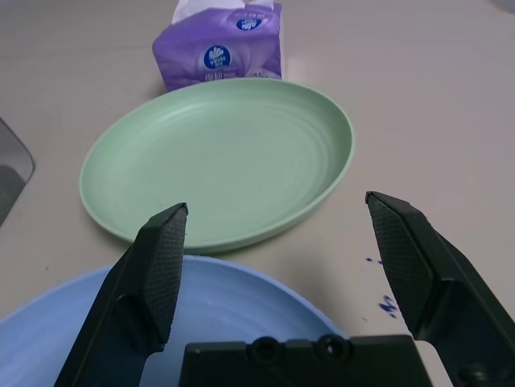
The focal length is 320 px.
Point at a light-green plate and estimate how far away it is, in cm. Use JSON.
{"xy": [218, 157], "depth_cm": 23.4}
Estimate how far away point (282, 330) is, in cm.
13.8
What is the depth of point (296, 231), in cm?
18.3
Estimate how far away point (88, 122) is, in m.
0.290
